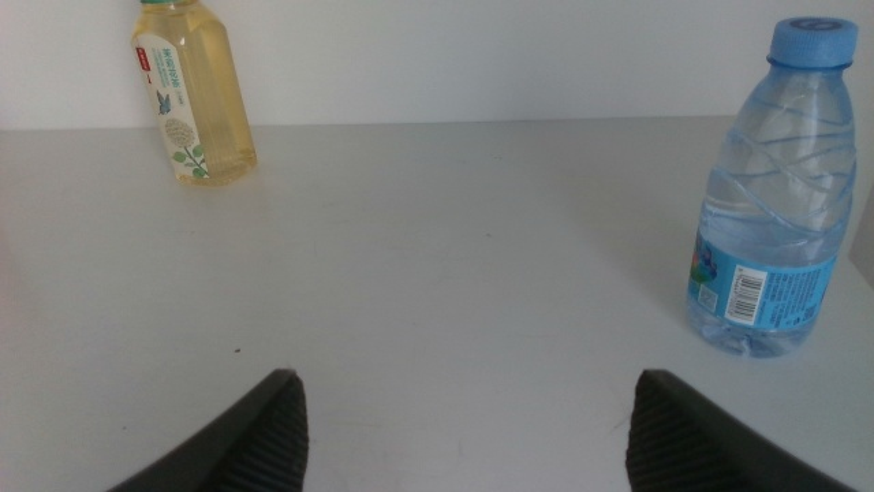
- left or right from the gripper to the yellow tea bottle at (195, 96): Left
- the yellow tea bottle at (195, 96) distance along gripper axis: 402 mm
- Image-frame vertical shift to point the fingers at the yellow tea bottle at (195, 96): Up
